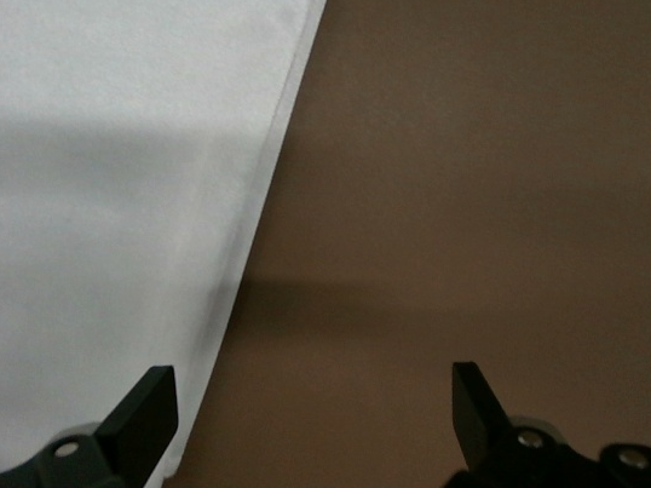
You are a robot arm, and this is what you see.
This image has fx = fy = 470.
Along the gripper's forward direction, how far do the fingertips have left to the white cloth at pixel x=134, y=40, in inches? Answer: 2.2 inches
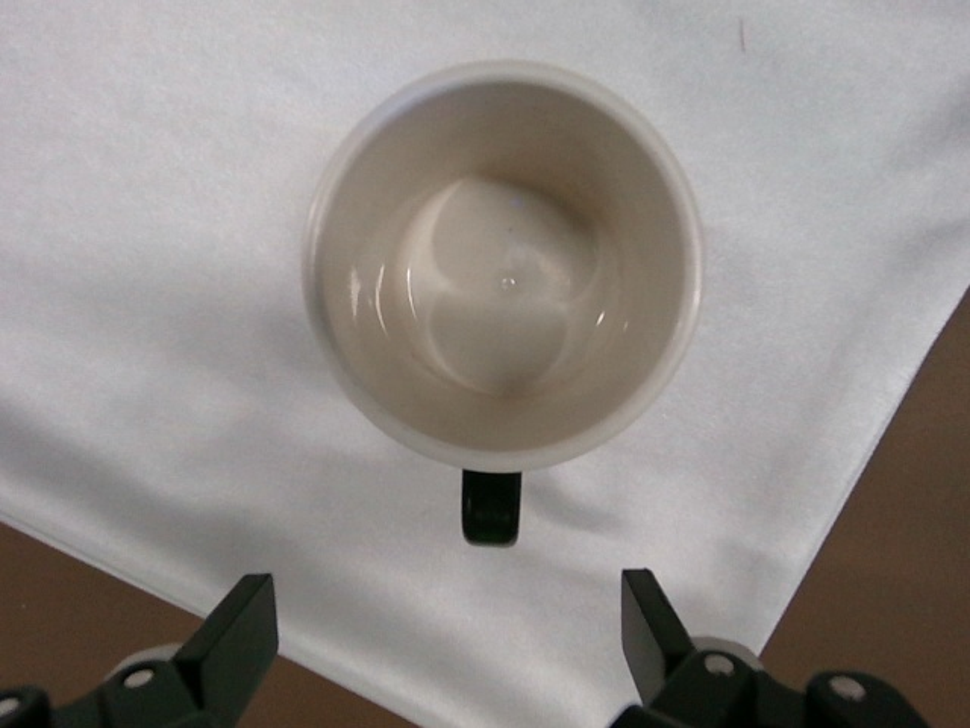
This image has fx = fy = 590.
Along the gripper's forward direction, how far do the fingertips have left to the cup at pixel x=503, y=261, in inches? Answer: 2.4 inches
